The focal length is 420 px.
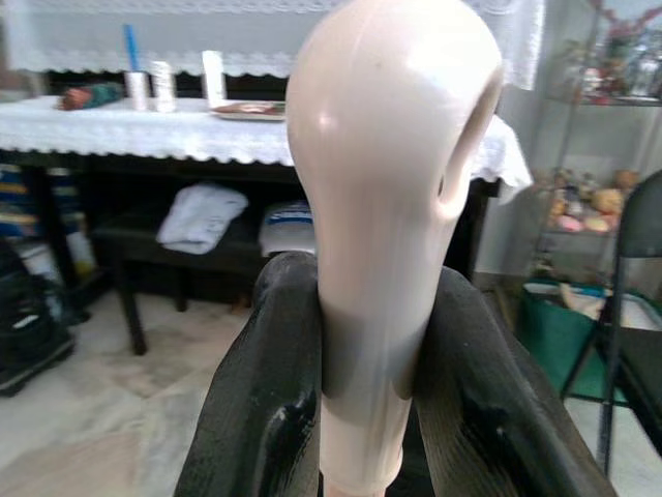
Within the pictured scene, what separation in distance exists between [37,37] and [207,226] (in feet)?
2.648

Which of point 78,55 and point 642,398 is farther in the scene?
point 78,55

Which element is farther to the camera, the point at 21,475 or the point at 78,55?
the point at 78,55

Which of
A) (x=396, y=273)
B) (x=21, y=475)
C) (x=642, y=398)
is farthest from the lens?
(x=21, y=475)

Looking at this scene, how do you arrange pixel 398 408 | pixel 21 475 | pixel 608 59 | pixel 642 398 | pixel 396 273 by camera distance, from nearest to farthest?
pixel 396 273, pixel 398 408, pixel 642 398, pixel 21 475, pixel 608 59

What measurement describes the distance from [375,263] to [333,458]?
2.41 inches

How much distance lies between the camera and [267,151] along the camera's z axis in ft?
3.215

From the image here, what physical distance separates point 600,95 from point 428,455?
131.0 centimetres

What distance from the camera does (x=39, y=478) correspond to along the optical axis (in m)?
0.909

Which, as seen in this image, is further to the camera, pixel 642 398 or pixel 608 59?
pixel 608 59

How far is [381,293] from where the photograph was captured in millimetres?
67

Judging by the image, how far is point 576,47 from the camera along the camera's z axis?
113.6 centimetres

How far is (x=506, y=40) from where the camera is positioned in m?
1.021

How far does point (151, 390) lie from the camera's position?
1.134 metres

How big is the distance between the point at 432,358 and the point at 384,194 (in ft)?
0.105

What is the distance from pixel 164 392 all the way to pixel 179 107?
77.0 cm

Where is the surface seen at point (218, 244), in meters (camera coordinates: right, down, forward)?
(-0.284, -0.005, 1.010)

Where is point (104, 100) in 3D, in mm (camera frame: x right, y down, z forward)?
(-640, -404, 1148)

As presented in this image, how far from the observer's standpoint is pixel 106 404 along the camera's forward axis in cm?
108.7

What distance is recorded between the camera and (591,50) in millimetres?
1088

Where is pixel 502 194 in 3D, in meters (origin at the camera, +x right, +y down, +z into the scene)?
(0.372, -0.119, 0.934)

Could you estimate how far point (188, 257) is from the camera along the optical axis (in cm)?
104.0

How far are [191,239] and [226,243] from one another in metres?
0.079
